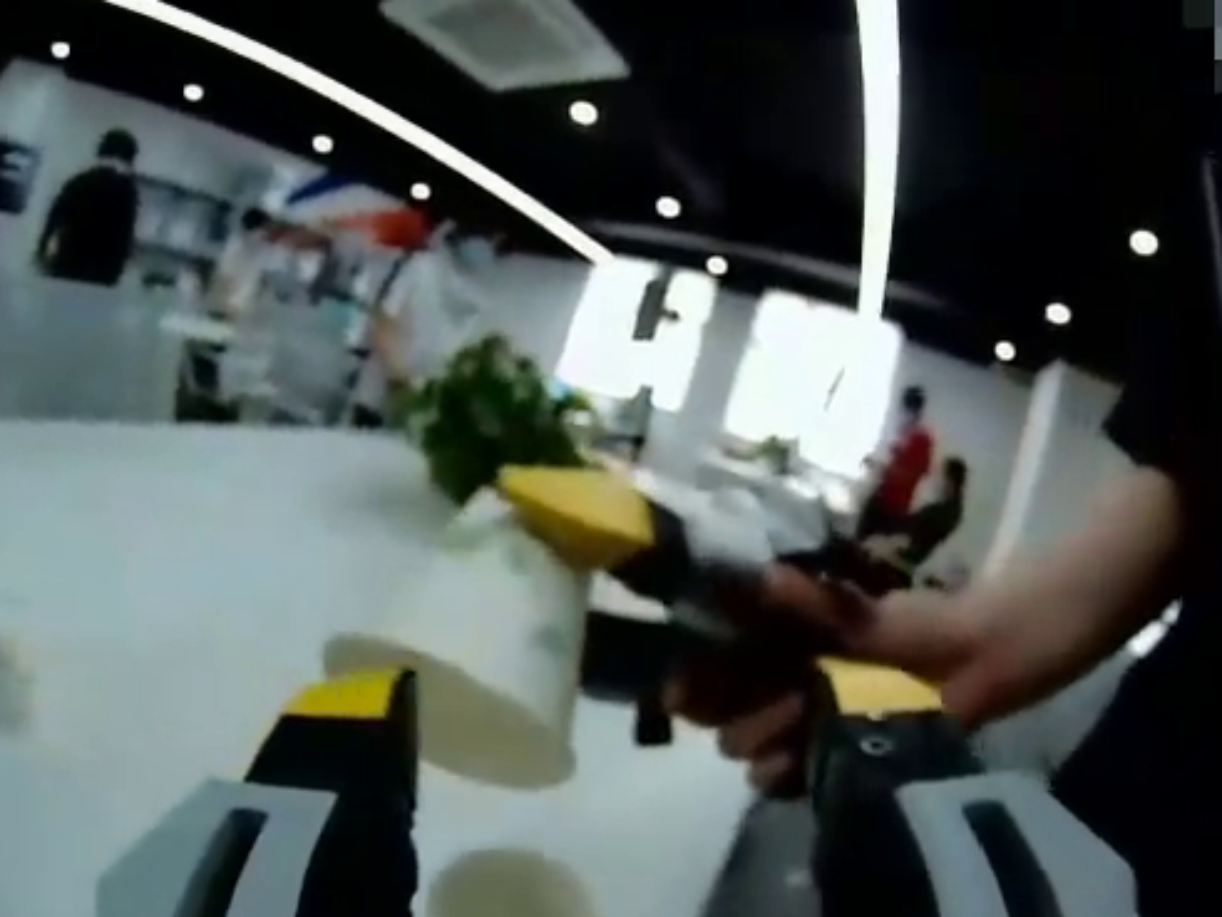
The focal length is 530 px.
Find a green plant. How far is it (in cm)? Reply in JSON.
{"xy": [480, 418], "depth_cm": 79.3}
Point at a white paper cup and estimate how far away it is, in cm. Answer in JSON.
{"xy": [485, 620], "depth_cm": 13.0}
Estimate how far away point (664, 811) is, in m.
0.366
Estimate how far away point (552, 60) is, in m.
2.035
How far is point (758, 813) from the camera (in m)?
0.376
